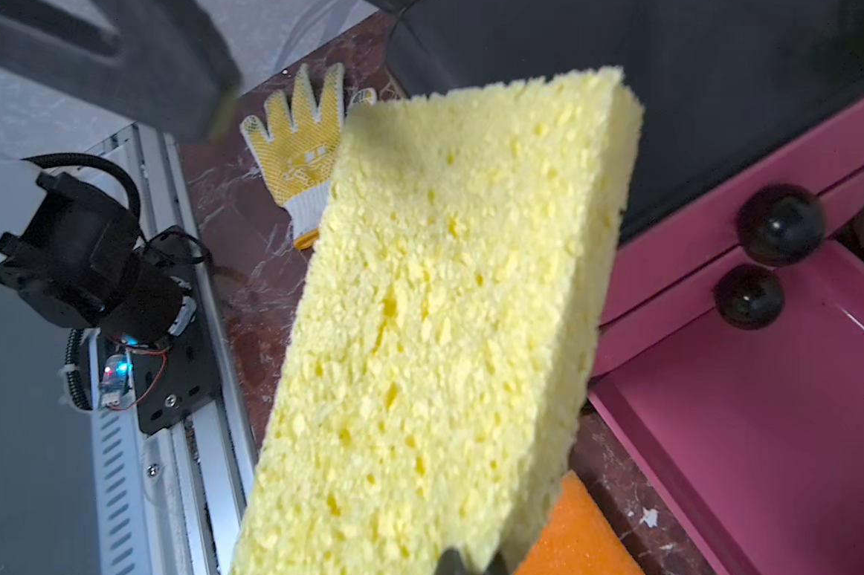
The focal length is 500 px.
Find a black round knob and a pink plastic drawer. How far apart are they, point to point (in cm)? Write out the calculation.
Black round knob: pixel (782, 215), depth ≈ 19.0 cm
Pink plastic drawer: pixel (827, 440), depth ≈ 28.3 cm
Gap across the image ≈ 13.6 cm
Depth gap = 28.3 - 19.0 = 9.3 cm
Straight-line distance = √(gap across the image² + depth gap²) = √(13.6² + 9.3²) = 16.5 cm
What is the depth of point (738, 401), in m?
0.302
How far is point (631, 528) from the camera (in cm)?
29.7
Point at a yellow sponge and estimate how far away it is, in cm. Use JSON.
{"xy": [430, 394], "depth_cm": 10.0}
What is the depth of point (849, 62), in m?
0.186
